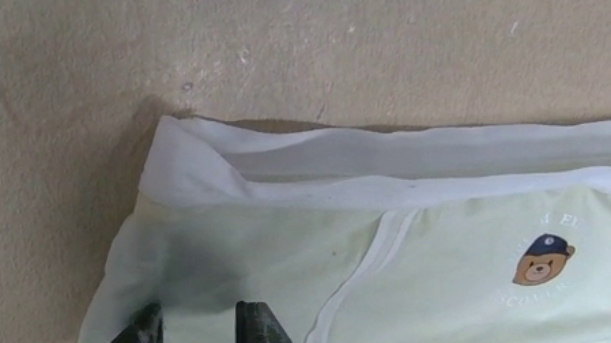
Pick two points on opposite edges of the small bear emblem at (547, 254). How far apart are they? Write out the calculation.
Physical span: about 1.9 cm
Opposite edges: (525, 284), (561, 238)
Span in pixels = sqrt((561 - 525)^2 + (284 - 238)^2) = 58 px
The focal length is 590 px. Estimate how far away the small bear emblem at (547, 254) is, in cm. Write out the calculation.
Distance from the camera = focal length * physical span / span in pixels = 590 * 1.9 / 58 = 19.3 cm
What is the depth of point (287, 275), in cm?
15.7
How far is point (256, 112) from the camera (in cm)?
12.8
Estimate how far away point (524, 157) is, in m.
0.166
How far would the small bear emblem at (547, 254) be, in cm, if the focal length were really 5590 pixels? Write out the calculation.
Distance from the camera = focal length * physical span / span in pixels = 5590 * 1.9 / 58 = 183.1 cm
